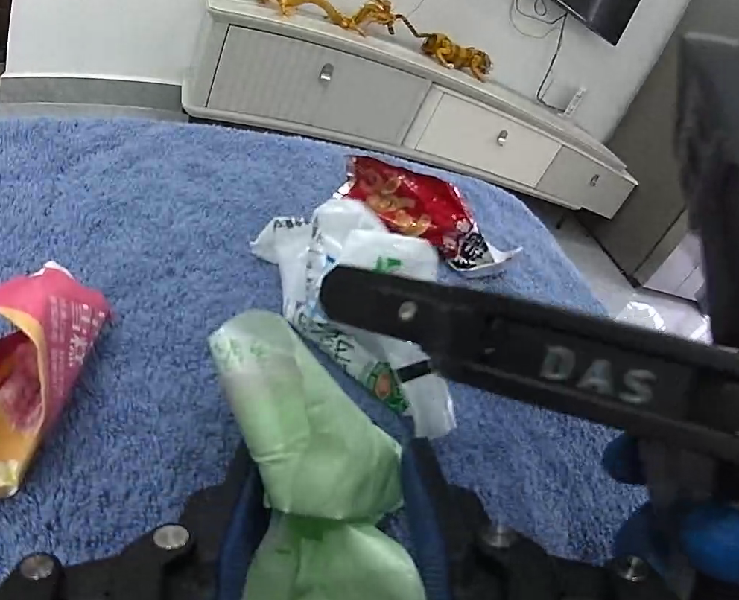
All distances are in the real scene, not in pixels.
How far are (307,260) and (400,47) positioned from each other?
1.31 meters

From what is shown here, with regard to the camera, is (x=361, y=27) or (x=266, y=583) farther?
(x=361, y=27)

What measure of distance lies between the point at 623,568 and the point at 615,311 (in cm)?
171.8

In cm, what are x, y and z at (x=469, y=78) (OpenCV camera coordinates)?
(32.2, -69.6, 129.7)

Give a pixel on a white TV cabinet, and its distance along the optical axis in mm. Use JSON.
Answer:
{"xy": [378, 89], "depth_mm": 1157}

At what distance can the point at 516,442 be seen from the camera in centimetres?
17.3

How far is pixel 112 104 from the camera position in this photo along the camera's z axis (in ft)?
3.80

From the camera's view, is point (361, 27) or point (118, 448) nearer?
point (118, 448)

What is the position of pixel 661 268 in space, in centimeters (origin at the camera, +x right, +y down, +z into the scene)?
(128.8, -15.9, 172.1)

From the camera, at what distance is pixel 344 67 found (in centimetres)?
107.8

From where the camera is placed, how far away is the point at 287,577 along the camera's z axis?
0.09 meters

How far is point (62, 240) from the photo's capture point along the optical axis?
14.9 centimetres

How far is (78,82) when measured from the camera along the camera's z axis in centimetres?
106.1

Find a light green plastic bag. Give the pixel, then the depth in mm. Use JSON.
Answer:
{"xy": [319, 461], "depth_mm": 92}

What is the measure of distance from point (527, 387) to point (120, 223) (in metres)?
0.17

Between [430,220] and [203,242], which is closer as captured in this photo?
[203,242]

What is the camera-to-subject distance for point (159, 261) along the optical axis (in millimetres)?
163

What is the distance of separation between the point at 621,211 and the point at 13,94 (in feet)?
7.96

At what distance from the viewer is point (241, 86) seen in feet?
3.35
